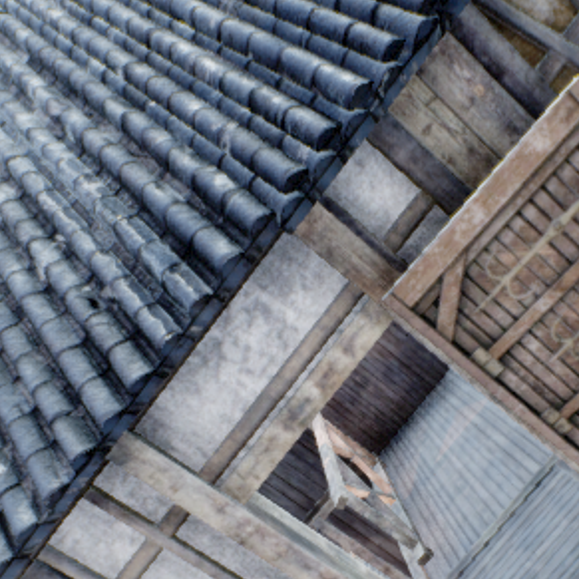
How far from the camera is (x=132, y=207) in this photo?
3.03 meters

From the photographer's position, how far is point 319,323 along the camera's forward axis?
307 centimetres

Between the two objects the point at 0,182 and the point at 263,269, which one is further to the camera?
the point at 0,182

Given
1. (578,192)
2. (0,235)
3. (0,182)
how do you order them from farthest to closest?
(0,182) → (0,235) → (578,192)

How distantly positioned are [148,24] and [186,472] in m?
2.16

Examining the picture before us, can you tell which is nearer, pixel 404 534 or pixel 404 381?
pixel 404 534

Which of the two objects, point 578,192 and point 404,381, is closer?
point 578,192

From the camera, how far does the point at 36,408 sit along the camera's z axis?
282 centimetres

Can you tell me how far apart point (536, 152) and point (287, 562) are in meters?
2.25

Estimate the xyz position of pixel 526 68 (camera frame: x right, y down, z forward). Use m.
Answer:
(1.08, -0.97, 3.02)

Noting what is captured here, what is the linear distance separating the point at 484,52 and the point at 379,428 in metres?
6.24

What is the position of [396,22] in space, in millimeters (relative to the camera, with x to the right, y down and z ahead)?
(396, -903, 2446)

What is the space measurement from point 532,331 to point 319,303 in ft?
3.34

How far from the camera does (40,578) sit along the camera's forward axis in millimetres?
3101

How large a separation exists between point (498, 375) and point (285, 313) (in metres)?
1.07

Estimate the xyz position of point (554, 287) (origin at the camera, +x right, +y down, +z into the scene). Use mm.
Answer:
(1211, -5, 2841)

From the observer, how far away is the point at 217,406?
311cm

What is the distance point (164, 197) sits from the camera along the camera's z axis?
282 cm

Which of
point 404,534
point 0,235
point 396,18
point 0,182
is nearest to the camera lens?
point 396,18

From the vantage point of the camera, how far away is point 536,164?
2.73 m

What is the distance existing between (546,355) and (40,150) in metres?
2.75

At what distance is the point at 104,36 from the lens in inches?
151

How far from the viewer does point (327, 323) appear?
3.07m
